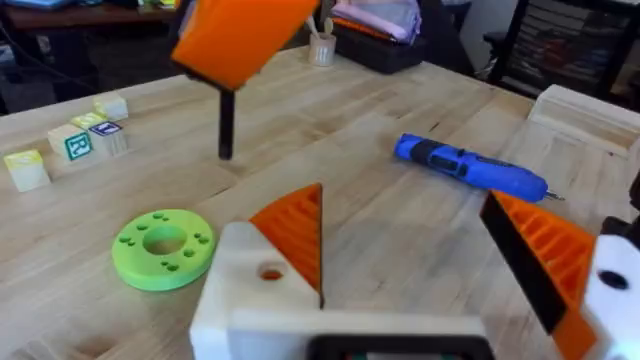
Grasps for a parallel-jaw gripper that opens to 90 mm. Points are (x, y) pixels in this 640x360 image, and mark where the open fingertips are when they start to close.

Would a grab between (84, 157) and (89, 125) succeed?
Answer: Yes

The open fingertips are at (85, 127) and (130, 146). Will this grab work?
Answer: Yes

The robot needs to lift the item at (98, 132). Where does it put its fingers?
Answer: [[99, 155], [126, 135]]

